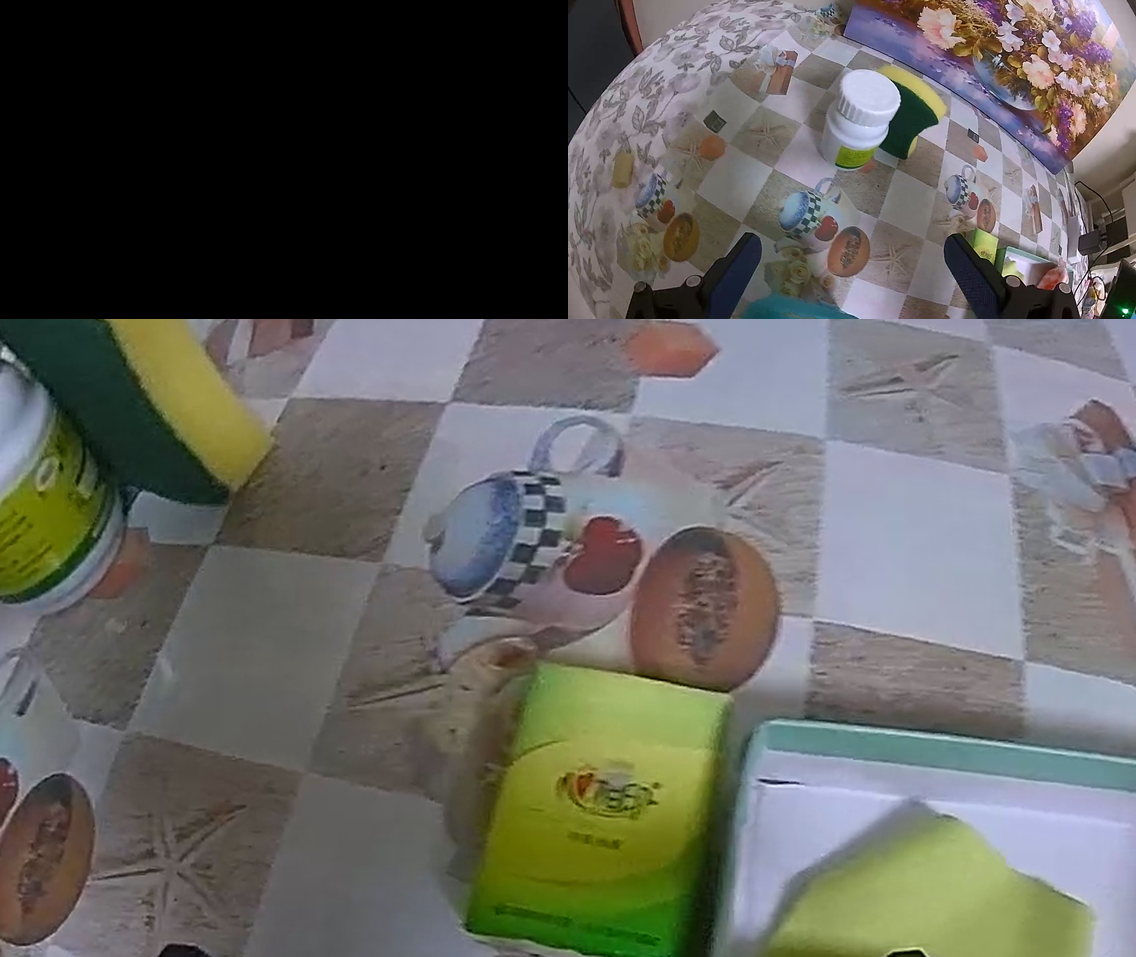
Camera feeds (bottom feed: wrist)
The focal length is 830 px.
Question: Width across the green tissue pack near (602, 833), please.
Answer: 4.5 cm

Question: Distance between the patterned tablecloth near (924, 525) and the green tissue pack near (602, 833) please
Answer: 13.6 cm

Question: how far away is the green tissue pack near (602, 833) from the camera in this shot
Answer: 17.0 cm

